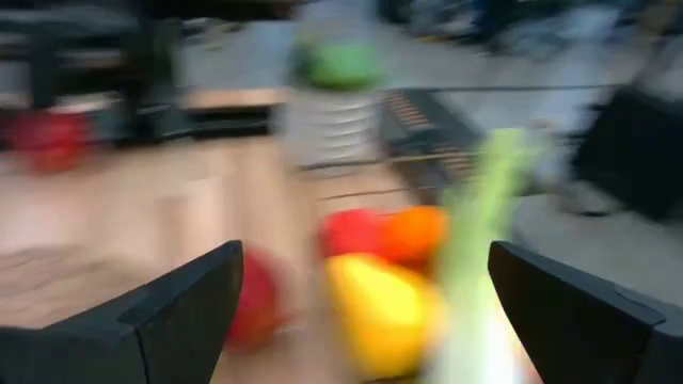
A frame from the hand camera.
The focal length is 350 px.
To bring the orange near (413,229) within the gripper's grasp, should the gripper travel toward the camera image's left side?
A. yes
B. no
B. no
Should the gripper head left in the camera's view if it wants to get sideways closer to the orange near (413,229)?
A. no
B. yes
A. no
